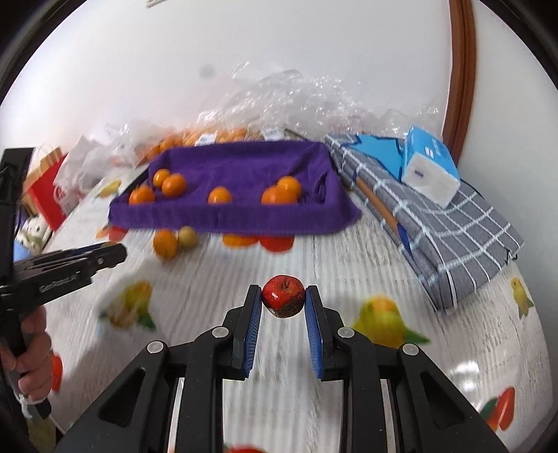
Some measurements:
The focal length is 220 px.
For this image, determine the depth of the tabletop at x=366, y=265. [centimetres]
20.9

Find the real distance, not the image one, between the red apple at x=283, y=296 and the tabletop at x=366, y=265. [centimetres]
13.6

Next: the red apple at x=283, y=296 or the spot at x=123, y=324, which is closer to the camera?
red apple at x=283, y=296

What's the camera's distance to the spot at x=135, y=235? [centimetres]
25.4

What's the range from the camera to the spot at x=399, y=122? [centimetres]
42.3

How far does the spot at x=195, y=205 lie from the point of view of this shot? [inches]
9.1

